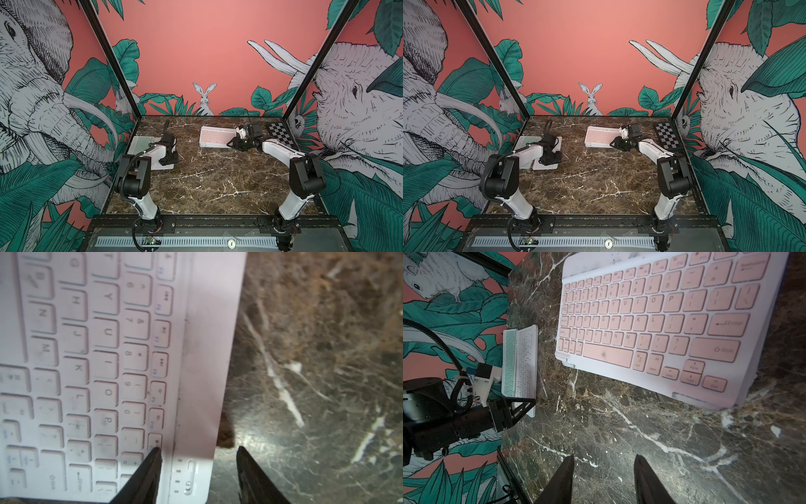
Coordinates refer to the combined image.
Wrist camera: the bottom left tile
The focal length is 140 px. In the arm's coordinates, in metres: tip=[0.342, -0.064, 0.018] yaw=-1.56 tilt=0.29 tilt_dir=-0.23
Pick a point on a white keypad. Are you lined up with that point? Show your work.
White keypad: pixel (98, 361)
Spot straight below the gripper: (198, 452)
Offset right in the image: about -0.056 m
Offset up in the image: about 0.060 m
Image right, in the arm's axes = (cos(yaw), sin(yaw)) = (cos(-1.56), sin(-1.56)) = (0.011, -1.000)
Image up, in the arm's axes = (-sin(yaw), cos(yaw)) = (1.000, 0.011)
Move = offset right * image right + offset up * image up = -0.056 * (0.011, -1.000) + 0.060 * (1.000, 0.011) = (0.059, 0.057) m
New position = tip + move = (0.342, -0.064) + (0.059, 0.057) = (0.401, -0.007) m
Length of the move = sqrt(0.059^2 + 0.057^2) = 0.082 m
Lined up (within 0.02 m)? 0.082 >= 0.02, so no
